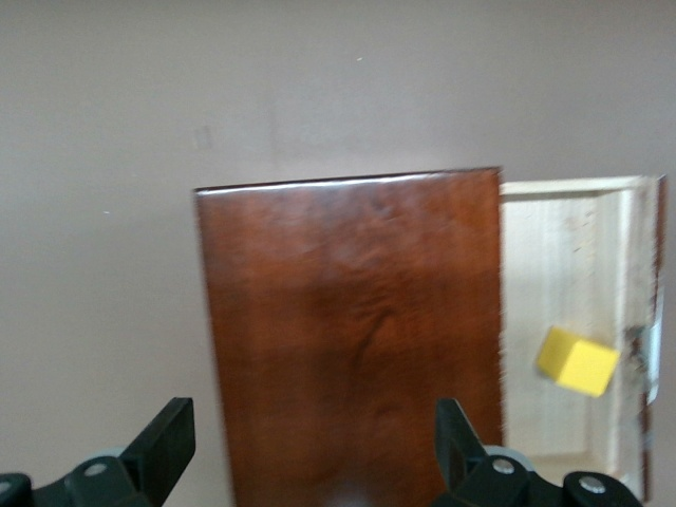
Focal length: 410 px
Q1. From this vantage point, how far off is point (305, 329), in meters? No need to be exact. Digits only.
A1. 0.36

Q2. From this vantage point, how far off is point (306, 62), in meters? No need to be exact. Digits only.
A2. 0.53

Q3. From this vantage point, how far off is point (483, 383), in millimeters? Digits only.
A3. 361

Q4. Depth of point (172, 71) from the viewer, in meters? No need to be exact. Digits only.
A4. 0.53

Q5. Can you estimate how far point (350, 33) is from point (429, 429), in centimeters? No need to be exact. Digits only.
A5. 47

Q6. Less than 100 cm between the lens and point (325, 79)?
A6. yes

